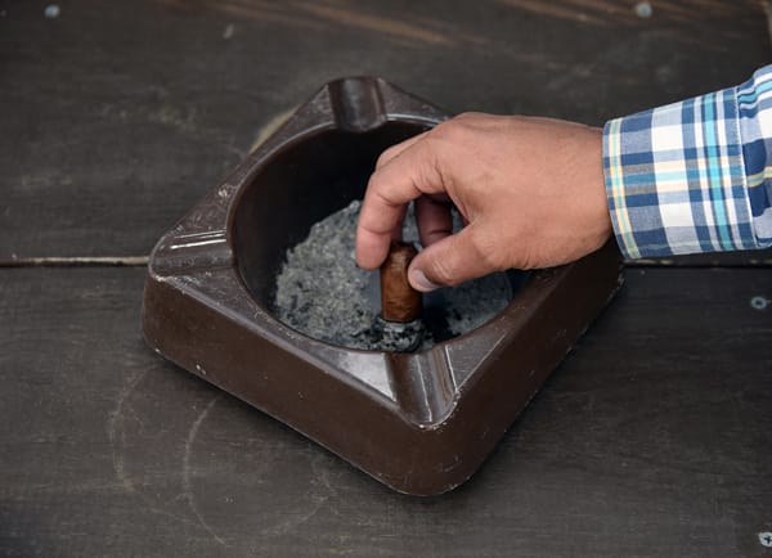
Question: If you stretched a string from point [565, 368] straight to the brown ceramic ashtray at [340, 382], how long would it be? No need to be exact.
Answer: About 16 centimeters

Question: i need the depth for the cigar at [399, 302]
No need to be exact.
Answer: About 91 centimeters

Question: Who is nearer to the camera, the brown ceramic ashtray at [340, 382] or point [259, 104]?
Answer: The brown ceramic ashtray at [340, 382]

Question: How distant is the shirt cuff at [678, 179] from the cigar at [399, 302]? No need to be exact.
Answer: About 18 centimeters

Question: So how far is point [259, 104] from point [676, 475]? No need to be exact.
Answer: About 38 centimeters

